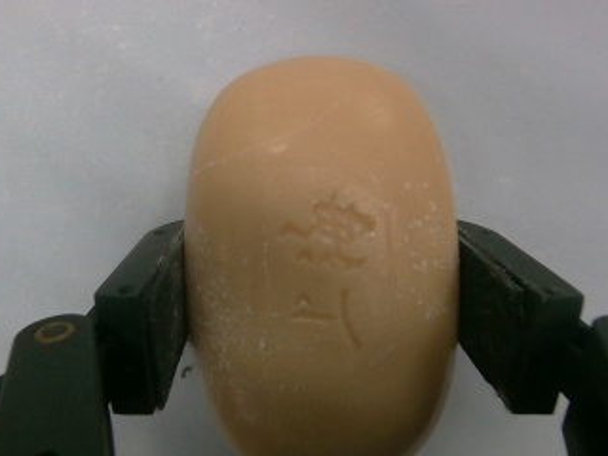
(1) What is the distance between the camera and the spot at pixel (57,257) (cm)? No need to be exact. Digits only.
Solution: 10
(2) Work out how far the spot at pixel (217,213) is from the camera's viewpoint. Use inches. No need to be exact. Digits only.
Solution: 3
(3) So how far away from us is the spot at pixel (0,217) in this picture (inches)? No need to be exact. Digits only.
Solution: 4
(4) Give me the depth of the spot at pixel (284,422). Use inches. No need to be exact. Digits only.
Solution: 3
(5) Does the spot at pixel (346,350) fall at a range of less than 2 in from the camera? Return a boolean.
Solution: False
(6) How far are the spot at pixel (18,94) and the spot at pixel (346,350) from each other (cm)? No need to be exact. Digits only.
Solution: 10
